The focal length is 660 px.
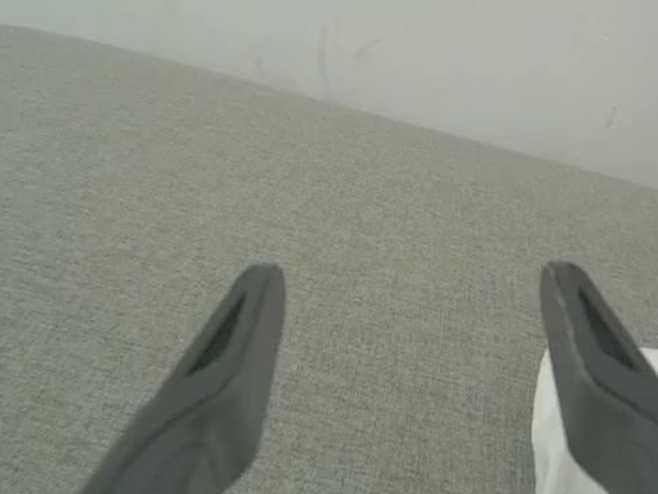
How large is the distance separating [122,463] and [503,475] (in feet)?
0.547

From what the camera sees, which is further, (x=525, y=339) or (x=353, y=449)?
(x=525, y=339)

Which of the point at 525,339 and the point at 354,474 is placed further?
the point at 525,339

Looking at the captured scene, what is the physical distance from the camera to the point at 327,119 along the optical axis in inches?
15.61

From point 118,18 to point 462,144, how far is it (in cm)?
39.6

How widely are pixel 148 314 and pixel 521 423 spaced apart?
0.139 metres

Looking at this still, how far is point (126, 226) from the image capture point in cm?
29.4

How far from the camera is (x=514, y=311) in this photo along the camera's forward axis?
0.266 metres

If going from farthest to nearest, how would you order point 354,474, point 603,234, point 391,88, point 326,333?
1. point 391,88
2. point 603,234
3. point 326,333
4. point 354,474

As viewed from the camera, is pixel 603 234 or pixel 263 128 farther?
pixel 263 128

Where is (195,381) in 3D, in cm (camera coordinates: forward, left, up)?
(8.0, 1.5, -1.5)

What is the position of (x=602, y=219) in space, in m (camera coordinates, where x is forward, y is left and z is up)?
(0.329, -0.144, 0.013)

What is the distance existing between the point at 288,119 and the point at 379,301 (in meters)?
0.165

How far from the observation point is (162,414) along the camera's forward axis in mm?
76

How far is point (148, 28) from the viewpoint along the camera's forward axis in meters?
0.623

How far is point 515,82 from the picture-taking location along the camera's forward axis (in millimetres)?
547

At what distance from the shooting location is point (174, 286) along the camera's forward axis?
0.267 m

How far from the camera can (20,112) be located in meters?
0.374

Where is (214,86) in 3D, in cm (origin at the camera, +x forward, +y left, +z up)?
(42.5, 7.2, 10.2)

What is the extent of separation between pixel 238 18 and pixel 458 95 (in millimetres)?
209

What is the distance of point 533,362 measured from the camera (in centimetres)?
24.5

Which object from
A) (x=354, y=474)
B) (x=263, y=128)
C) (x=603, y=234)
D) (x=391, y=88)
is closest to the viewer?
(x=354, y=474)

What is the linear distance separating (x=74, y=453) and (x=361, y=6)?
43.8cm
